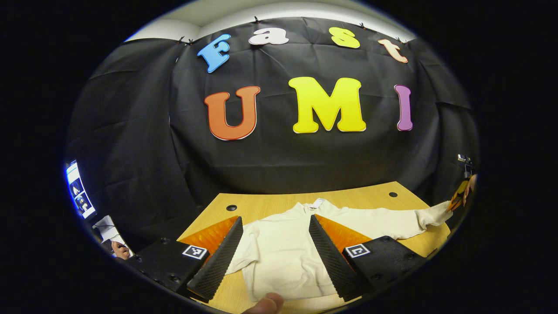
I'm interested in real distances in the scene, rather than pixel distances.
distance the spot at pixel (247, 63) and the spot at pixel (159, 155) -> About 75.7 cm.
Looking at this photo, what's the depth of the spot at pixel (366, 175)? -> 62.4 cm or so.
What is the depth value of the spot at pixel (304, 180)? -> Roughly 67.1 cm.
